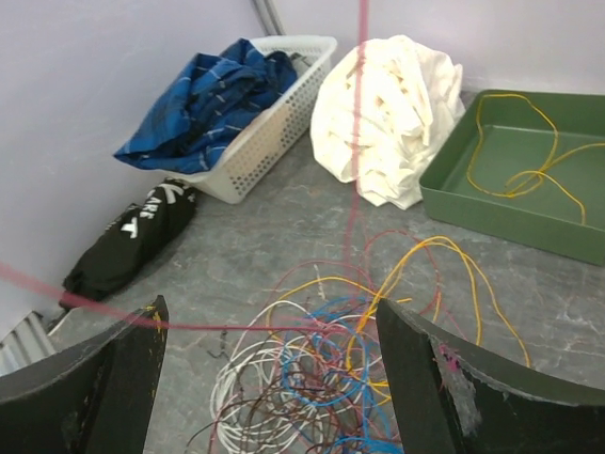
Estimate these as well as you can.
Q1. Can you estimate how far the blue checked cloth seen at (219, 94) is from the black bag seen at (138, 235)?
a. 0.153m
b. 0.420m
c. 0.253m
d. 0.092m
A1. c

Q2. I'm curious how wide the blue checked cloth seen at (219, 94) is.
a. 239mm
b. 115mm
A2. b

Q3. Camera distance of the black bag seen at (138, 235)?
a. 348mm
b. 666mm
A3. b

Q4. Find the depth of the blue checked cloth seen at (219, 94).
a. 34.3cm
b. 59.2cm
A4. b

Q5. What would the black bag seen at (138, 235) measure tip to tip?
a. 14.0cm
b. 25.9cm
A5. b

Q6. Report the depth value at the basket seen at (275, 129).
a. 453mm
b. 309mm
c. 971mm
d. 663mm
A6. d

